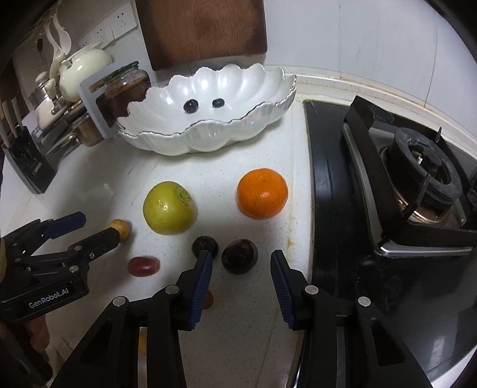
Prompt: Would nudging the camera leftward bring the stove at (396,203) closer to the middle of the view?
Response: no

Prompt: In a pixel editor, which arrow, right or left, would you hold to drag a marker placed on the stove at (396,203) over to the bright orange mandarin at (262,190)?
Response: left

